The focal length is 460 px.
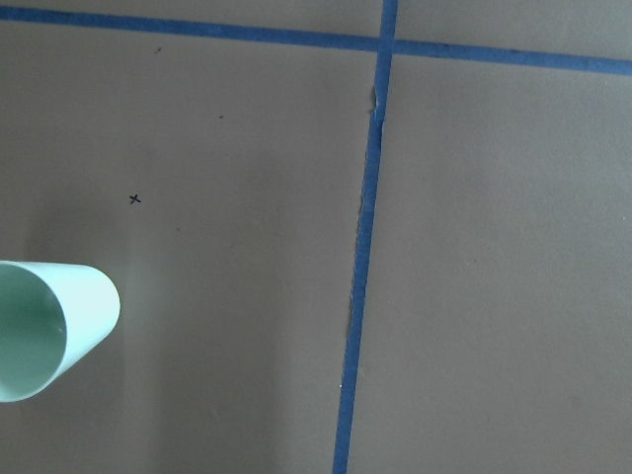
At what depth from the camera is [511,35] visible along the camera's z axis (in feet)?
1.040

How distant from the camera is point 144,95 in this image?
32.4cm

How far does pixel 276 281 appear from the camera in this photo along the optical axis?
325mm

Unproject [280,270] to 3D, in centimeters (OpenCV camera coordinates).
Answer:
(-2.6, 2.5, 32.5)

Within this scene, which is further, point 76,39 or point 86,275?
point 76,39

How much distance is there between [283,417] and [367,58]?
0.261 m

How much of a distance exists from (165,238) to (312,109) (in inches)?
5.48

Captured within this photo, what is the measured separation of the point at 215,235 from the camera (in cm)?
32.6

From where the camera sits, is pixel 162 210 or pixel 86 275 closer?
pixel 86 275

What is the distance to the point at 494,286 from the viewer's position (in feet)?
1.055

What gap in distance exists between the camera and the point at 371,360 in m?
0.325

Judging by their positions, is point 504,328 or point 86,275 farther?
point 504,328

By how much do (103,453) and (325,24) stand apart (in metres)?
0.347

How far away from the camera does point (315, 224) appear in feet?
1.062

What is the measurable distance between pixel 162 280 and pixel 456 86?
24.9 centimetres

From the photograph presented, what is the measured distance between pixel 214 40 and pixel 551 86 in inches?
9.35

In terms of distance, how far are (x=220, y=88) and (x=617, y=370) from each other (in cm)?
34.4

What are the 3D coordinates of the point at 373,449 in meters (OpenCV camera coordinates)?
(0.040, 0.154, 0.327)

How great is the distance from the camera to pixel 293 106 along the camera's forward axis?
32.2 centimetres

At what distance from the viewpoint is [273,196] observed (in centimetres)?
32.4

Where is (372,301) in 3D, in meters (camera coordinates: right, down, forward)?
(0.039, 0.047, 0.324)
